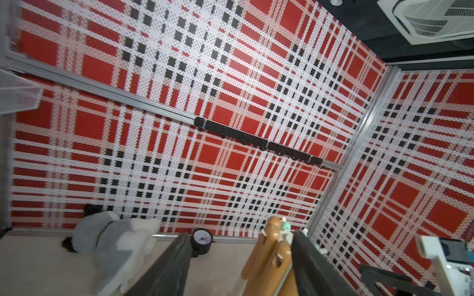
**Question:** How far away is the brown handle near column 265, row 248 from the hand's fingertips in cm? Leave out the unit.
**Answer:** 15.3

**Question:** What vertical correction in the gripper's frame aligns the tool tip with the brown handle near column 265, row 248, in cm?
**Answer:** down by 12.6

